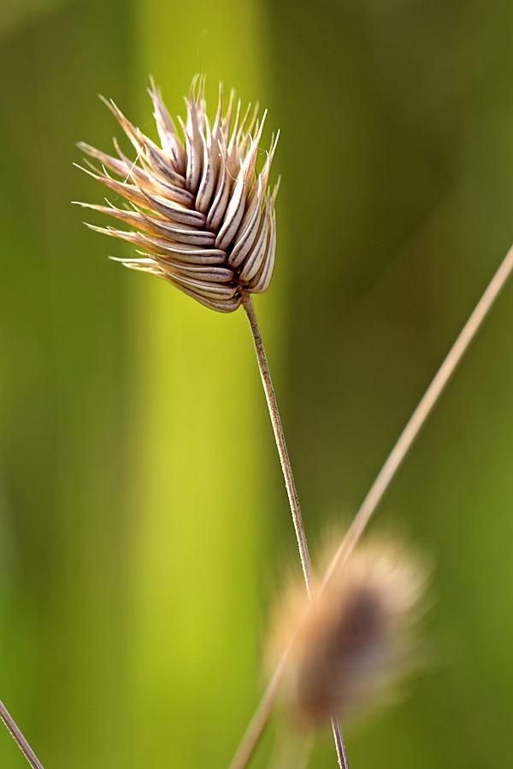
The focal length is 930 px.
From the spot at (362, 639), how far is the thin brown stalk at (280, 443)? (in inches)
0.5 inches
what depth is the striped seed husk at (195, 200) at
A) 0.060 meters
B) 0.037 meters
A
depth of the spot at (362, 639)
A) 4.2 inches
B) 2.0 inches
B
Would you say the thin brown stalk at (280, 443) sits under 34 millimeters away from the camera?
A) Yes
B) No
B
